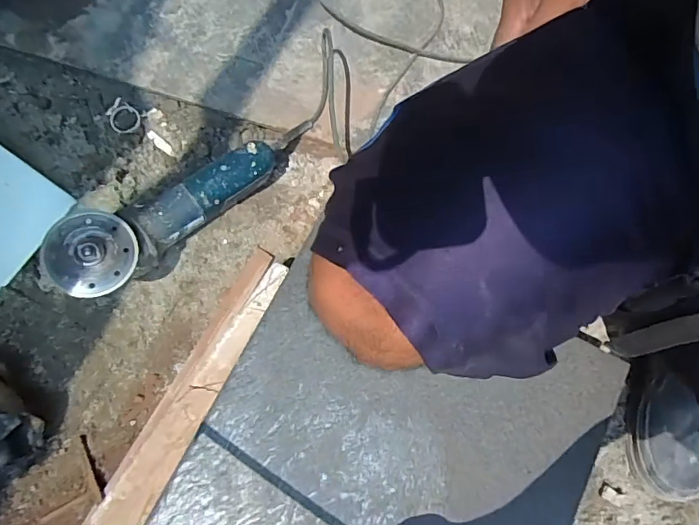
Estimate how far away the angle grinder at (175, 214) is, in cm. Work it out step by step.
Opposite edges: (39, 262), (276, 165)
Actual size ≈ 30.9 cm
Size in the image = √((276 − 39)² + (262 − 165)²) = 256 px
Focal length ≈ 460 px
Distance = focal length × actual size / size in the image = 460 × 30.9 / 256 = 55.5 cm
